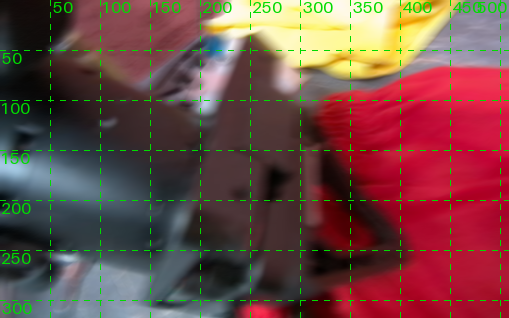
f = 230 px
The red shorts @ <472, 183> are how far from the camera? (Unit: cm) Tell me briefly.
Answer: Close to 12.7 cm.
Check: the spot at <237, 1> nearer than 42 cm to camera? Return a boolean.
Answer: true
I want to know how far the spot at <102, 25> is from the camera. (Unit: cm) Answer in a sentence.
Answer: Its depth is about 38.0 cm.
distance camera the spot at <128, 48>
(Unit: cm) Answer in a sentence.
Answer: It's 41.5 cm away.
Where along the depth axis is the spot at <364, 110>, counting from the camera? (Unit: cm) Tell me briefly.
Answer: Close to 16.8 cm.
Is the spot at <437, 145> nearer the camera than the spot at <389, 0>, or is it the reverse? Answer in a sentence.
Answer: The spot at <437, 145> is the nearer one.
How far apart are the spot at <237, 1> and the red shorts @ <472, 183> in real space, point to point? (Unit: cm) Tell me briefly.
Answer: Around 29.5 cm.
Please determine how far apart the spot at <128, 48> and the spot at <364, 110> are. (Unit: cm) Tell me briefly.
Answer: roughly 41.3 cm
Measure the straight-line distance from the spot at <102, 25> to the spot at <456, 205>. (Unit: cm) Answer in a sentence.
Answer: The distance is about 48.8 cm.
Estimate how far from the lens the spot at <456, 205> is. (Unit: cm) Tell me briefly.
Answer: Estimated at 12.4 cm.
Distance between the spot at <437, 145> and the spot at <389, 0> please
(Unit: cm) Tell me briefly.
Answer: Around 13.7 cm, point to point.
